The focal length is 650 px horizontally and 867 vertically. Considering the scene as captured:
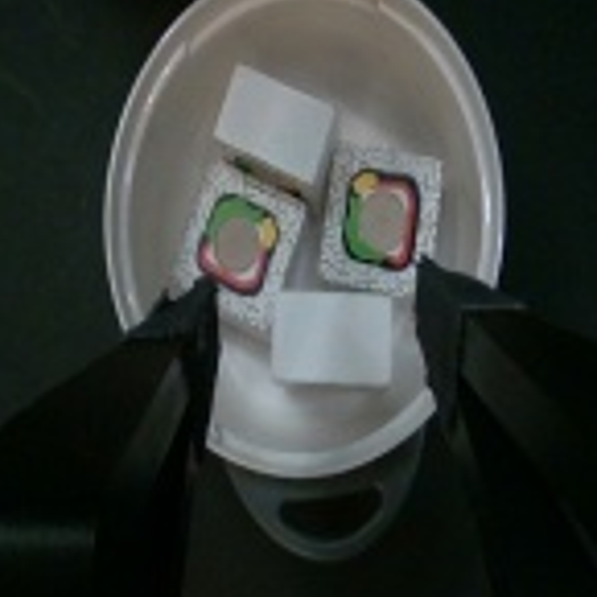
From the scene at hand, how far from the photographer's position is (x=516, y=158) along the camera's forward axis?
0.295 meters

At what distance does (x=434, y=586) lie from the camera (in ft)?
0.914

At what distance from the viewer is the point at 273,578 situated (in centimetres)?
28.7

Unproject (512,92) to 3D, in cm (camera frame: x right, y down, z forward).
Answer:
(10.0, -7.2, 29.9)

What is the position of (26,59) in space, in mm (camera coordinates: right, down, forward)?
(-144, -95, 332)

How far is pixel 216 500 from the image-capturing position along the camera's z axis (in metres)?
0.295

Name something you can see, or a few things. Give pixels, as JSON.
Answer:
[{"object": "pot", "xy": [319, 216]}]

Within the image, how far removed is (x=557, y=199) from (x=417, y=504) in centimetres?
11.9

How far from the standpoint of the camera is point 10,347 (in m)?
0.312

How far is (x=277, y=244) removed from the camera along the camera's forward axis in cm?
25.5

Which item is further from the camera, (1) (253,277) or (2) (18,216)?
(2) (18,216)

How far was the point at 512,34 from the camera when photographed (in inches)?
11.89

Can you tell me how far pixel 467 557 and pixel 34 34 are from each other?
0.286 meters

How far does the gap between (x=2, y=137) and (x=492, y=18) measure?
0.251 m

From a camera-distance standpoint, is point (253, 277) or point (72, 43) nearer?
point (253, 277)

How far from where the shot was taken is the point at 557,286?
0.286m

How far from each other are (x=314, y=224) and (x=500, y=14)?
5.00 inches
